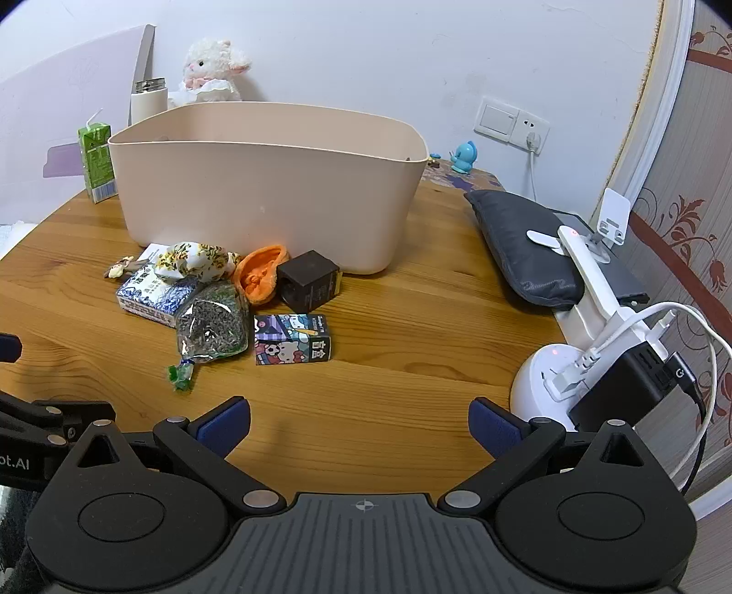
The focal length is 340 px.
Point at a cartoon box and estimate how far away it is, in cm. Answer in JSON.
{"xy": [293, 344], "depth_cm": 22.1}
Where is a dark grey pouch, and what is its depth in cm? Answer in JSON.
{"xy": [525, 246], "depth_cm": 33.2}
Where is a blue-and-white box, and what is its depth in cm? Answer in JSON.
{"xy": [153, 292], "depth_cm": 22.5}
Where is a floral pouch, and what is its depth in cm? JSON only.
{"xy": [197, 260], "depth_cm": 20.6}
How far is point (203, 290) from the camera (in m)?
0.231
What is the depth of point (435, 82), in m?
0.588
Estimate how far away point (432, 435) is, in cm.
21.1
